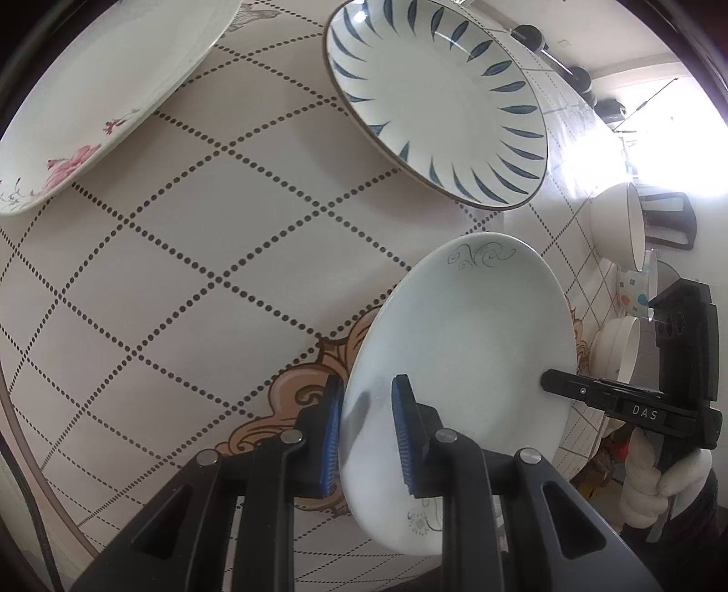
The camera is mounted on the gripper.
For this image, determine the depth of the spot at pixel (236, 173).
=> 0.102 meters
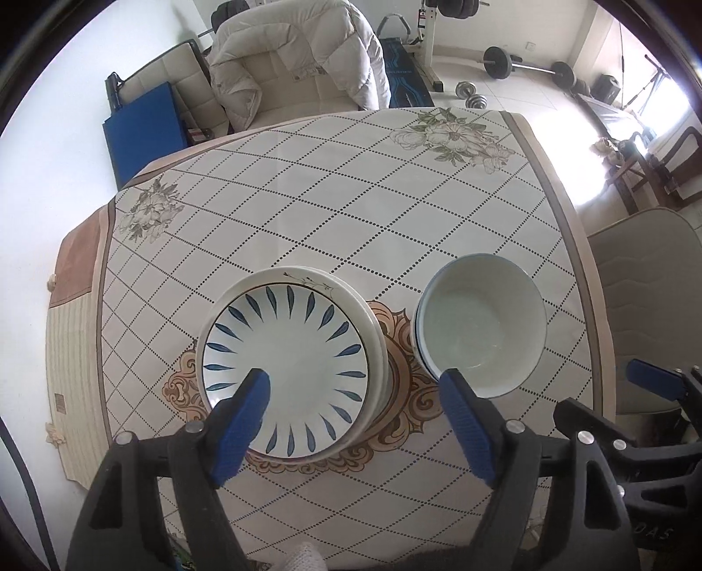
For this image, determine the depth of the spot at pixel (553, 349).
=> 0.269 meters
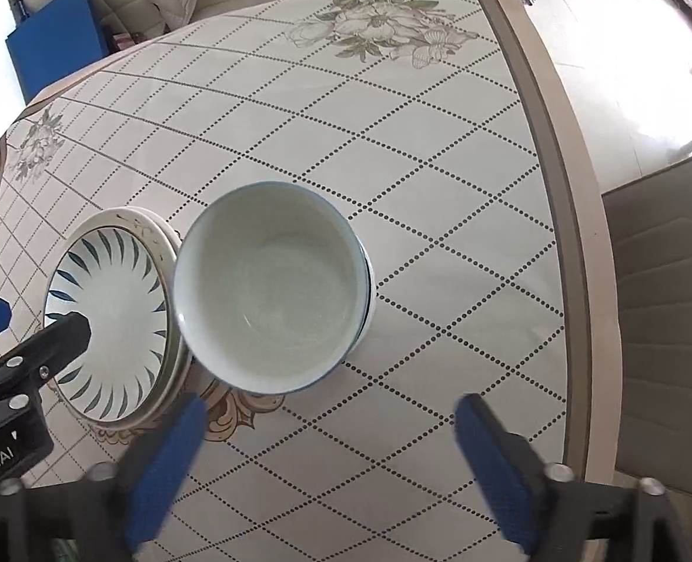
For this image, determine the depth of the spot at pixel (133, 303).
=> 0.291 meters
